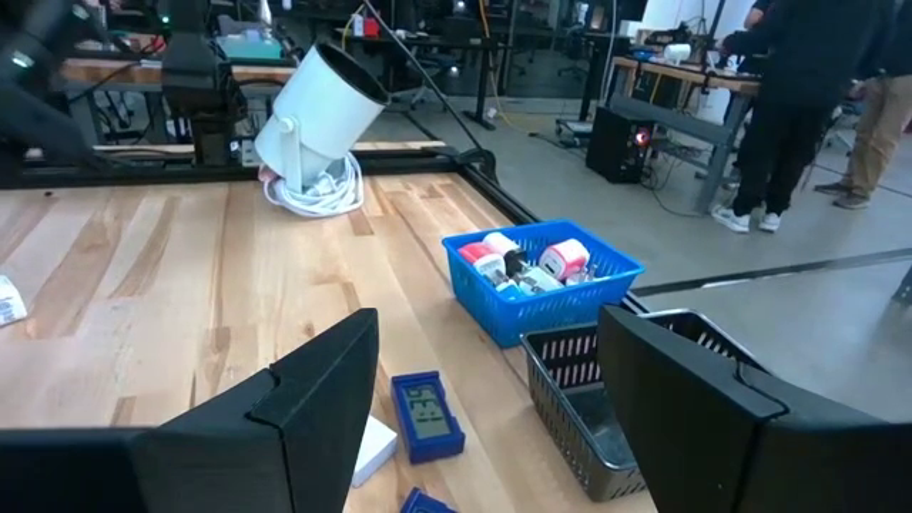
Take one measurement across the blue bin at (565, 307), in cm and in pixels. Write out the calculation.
Physical size ≈ 16.4 cm
Edges: (457, 296), (634, 261)
Size in pixels = √((634 - 457)² + (296 - 261)²) = 180 px
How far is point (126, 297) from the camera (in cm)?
40.9
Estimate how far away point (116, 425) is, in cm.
29.0
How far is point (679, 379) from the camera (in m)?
0.074
